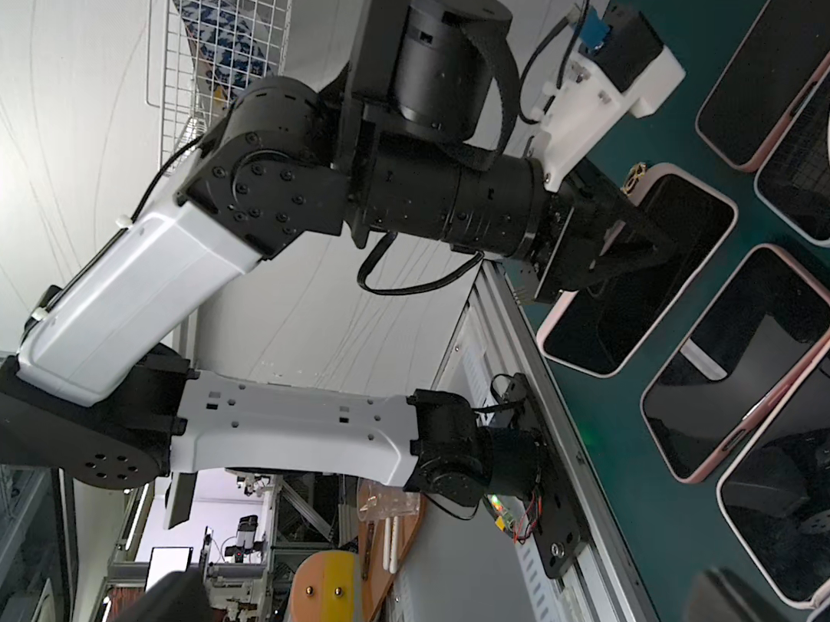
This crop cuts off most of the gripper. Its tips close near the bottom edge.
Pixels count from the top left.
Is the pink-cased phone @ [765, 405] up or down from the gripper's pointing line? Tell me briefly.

You'd move down.

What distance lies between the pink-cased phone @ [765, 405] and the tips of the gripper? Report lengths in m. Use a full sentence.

Measured from the fingertips, the pink-cased phone @ [765, 405] is 0.292 m away.

